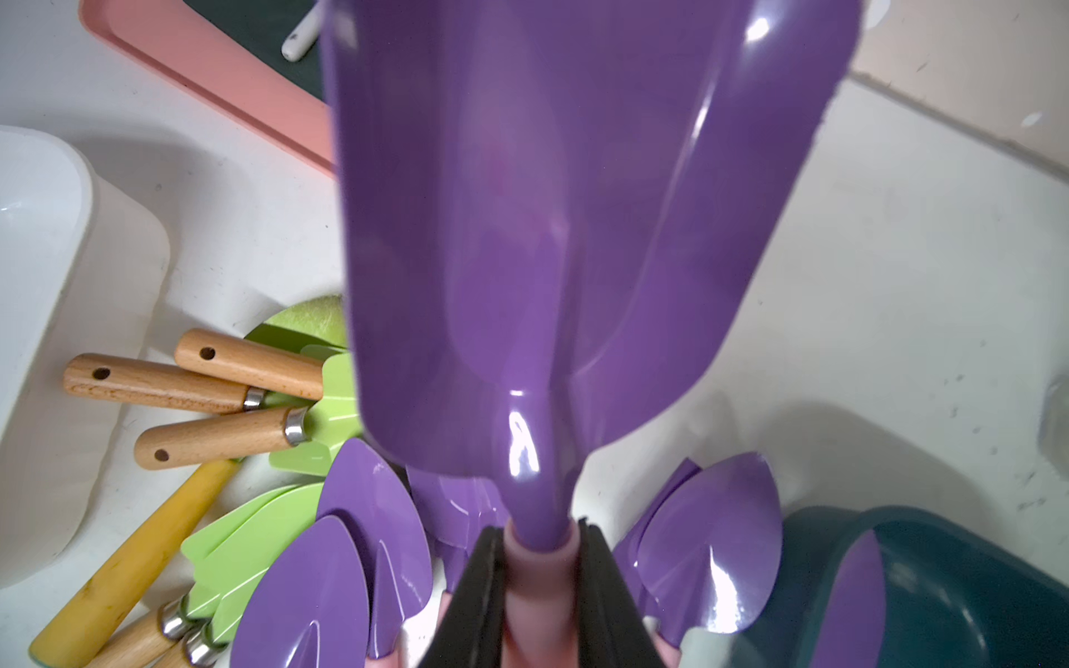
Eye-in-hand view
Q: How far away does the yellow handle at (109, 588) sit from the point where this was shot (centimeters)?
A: 19
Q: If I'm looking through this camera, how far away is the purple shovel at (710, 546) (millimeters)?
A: 224
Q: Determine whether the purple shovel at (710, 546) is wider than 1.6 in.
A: Yep
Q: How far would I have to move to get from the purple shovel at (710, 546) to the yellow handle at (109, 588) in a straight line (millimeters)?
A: 320
